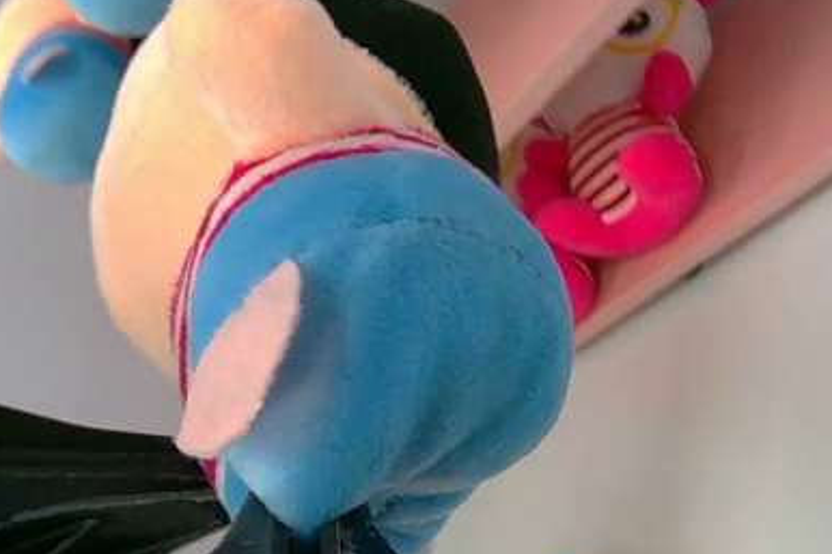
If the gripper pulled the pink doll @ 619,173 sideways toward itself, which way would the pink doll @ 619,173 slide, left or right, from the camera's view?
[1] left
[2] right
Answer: 1
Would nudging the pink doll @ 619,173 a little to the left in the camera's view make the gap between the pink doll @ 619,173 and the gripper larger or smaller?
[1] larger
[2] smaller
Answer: 2
